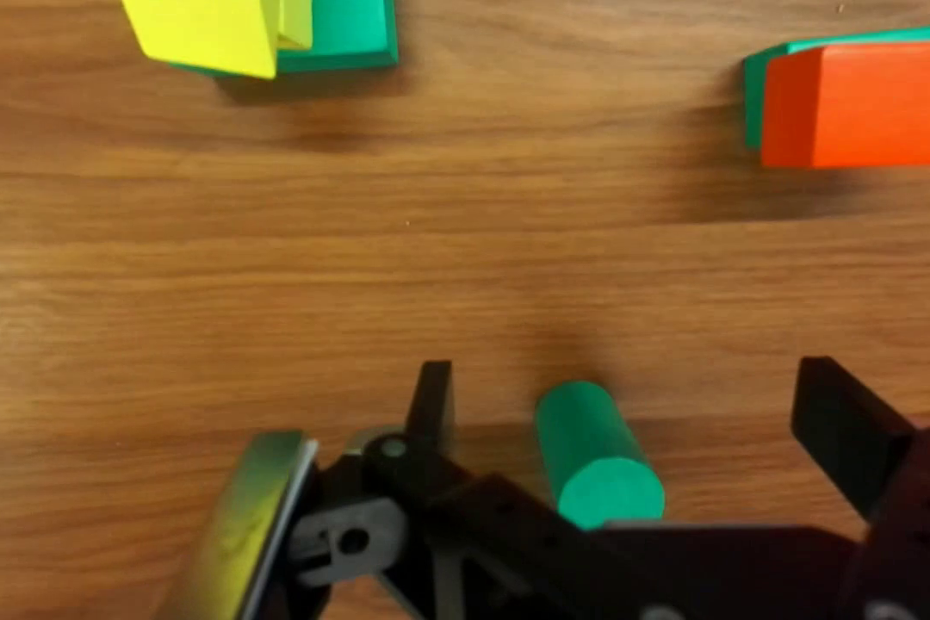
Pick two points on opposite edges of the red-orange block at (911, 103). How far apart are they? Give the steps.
Actual span ≈ 2.9 cm
Edge pixels: (910, 41), (913, 165)
Apparent span = √((913 − 910)² + (165 − 41)²) = 124 px
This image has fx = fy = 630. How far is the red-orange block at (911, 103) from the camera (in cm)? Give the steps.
Distance from the camera = focal length × actual span / apparent span = 630 × 2.9 / 124 = 14.7 cm
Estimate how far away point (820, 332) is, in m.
0.225
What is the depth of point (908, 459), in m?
0.105
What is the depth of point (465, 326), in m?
0.218
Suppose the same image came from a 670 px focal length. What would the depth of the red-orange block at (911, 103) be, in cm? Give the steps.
Distance from the camera = focal length × actual span / apparent span = 670 × 2.9 / 124 = 15.7 cm
